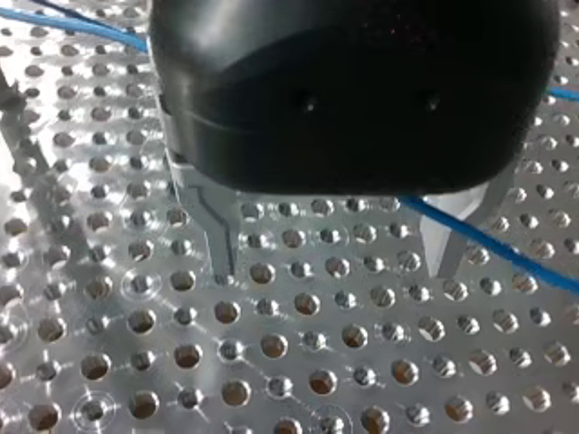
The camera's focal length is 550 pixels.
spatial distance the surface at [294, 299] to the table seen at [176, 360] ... 4.5 centimeters
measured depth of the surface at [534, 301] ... 20.5 centimeters
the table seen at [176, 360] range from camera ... 17.9 centimeters
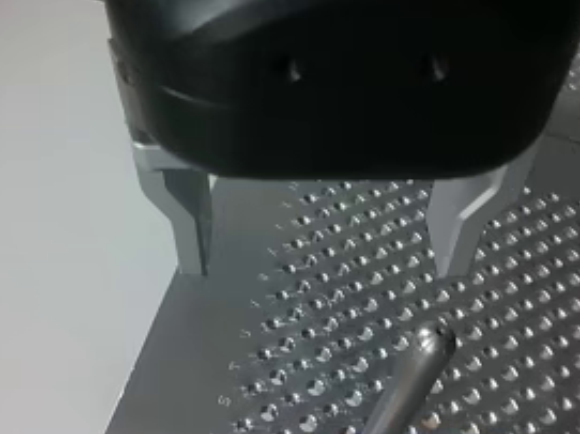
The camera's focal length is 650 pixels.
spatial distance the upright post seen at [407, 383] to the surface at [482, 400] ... 17.6 centimeters
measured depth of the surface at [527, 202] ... 44.9 centimeters
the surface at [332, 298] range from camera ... 37.6 centimeters
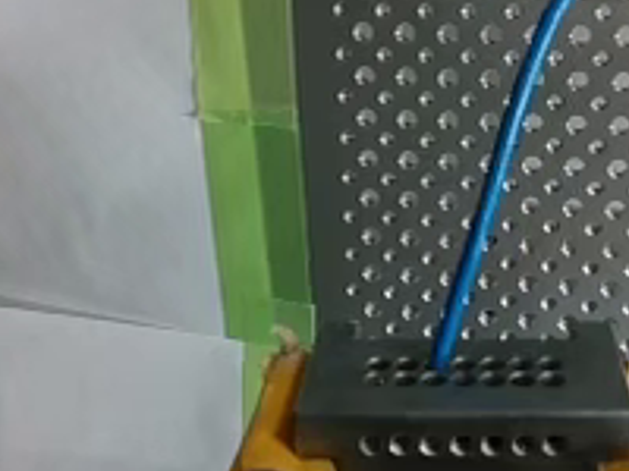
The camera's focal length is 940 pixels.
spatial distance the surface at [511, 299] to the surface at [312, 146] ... 12.5 centimeters
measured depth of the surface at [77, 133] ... 51.0 centimeters
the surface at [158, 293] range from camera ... 52.5 centimeters
